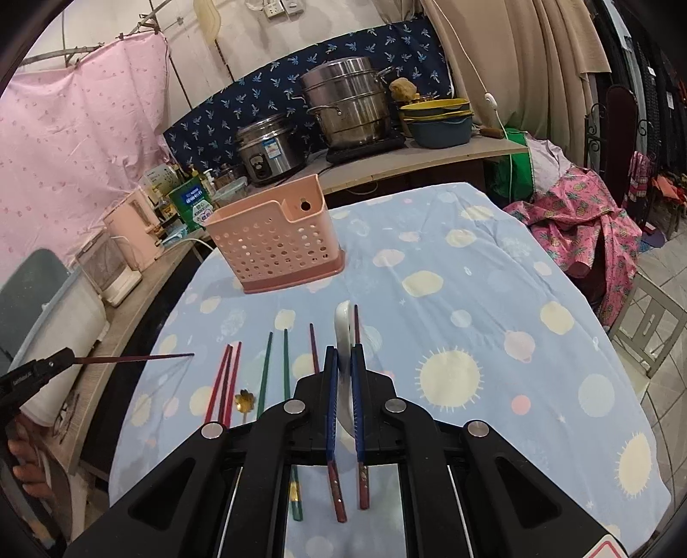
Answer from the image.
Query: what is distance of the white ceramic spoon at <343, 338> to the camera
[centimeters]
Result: 11 cm
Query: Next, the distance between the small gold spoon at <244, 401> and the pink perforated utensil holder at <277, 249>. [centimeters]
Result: 22 cm
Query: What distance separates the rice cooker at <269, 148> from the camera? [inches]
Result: 35 in
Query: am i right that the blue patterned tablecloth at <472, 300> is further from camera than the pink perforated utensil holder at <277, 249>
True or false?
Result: false
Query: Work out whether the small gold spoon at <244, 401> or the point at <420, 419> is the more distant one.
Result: the small gold spoon at <244, 401>
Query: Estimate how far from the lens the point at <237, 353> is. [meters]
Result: 0.34 m
